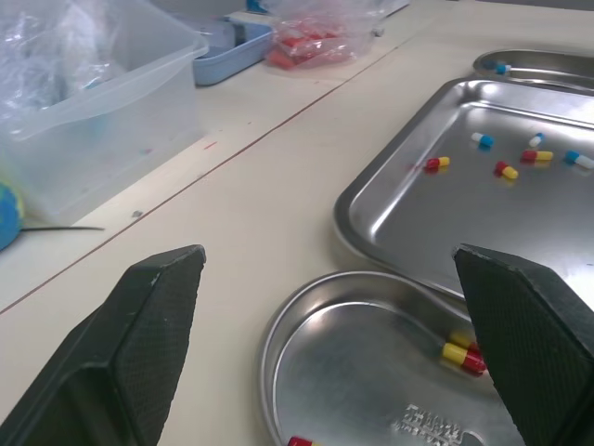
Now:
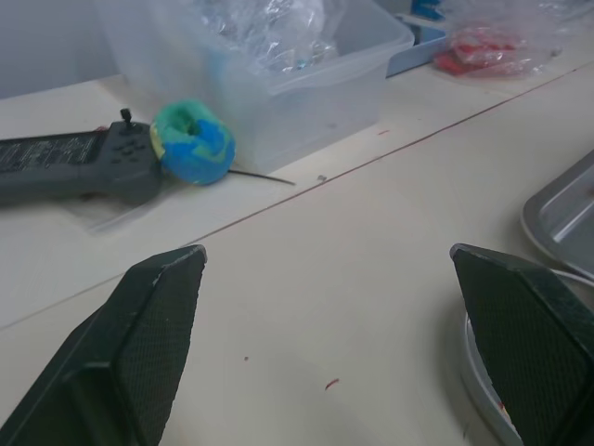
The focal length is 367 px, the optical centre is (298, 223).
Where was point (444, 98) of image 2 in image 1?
[275, 96]
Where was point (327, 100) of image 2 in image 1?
[124, 127]
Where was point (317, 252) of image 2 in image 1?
hidden
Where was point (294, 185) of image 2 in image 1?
[104, 230]
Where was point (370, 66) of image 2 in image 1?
[167, 80]
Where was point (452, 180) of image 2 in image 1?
[277, 186]
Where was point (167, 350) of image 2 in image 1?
on the gripper
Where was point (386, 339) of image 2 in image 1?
[195, 399]
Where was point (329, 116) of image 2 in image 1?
[136, 142]
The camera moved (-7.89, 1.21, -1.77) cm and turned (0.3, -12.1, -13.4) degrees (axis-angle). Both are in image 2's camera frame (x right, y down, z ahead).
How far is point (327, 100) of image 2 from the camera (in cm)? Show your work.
In image 1: (124, 127)
Lens distortion: small
Corrected for the turn = (124, 127) rotated by (-0.3, 12.1, 13.4) degrees = (235, 109)
Shift in x = 235 - 327 = -92 px
Pixels from centre = 235 - 298 = -63 px
Depth = (focal length * move right - pixels from centre * move ahead) / shift = (367 * (-7.89) - (-63) * (-1.77)) / (-92) = (-2895.63 - 111.51) / (-92) = -3007.14 / (-92) = 32.7 cm
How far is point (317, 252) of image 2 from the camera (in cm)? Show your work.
In image 1: hidden, so can't triangulate
Depth ≈ 25.2 cm
